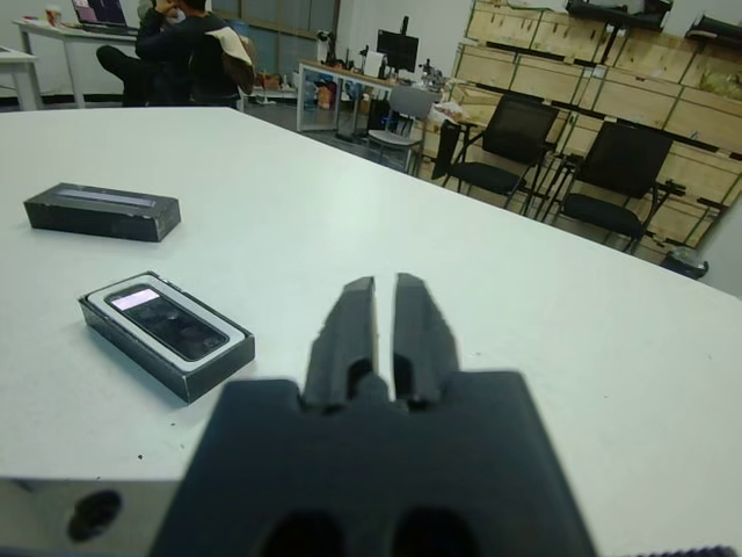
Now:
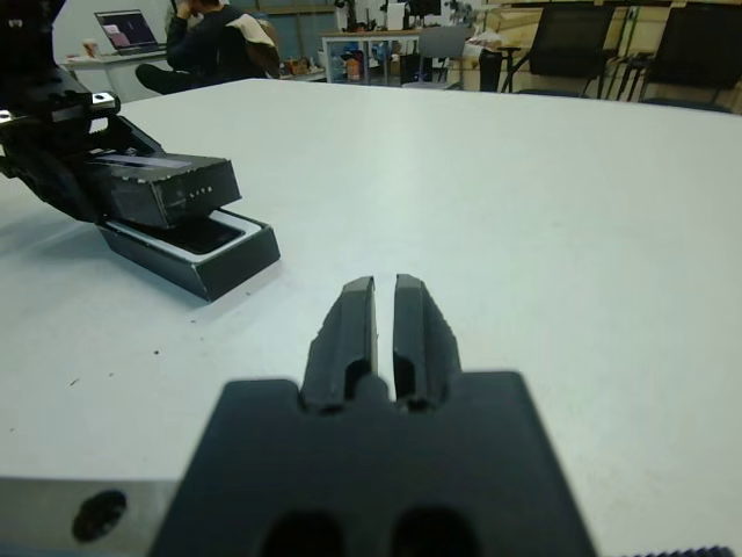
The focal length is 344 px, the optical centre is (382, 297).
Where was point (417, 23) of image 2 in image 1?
[392, 75]
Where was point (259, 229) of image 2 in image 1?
[242, 337]
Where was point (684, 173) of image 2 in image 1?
[579, 315]
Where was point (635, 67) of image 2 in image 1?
[567, 166]
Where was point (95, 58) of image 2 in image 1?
[55, 27]
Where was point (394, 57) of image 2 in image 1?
[365, 97]
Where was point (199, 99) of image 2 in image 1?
[172, 123]
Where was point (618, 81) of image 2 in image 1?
[552, 172]
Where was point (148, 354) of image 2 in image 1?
[132, 458]
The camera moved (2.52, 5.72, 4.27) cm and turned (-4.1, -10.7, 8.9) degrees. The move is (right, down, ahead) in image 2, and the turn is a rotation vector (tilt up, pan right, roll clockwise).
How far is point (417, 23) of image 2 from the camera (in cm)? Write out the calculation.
In image 1: (392, 75)
Lens distortion: small
With the camera's turn undone = (392, 75) rotated by (4.1, 10.7, -8.9) degrees = (420, 31)
Shift in y = 31 - 23 = 8 px, too small to triangulate
Depth by eye ≈ 313.1 cm
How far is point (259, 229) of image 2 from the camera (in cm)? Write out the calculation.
In image 1: (242, 337)
Lens distortion: small
With the camera's turn undone = (242, 337) rotated by (4.1, 10.7, -8.9) degrees = (318, 326)
Shift in y = 326 - 229 = 97 px
Pixels from centre = 326 - 297 = 29 px
Depth = (focal length * move down - pixels from centre * move ahead) / shift = (344 * 5.72 - 29 * 4.27) / 97 = (1967.68 - 123.83) / 97 = 1843.85 / 97 = 19.0 cm
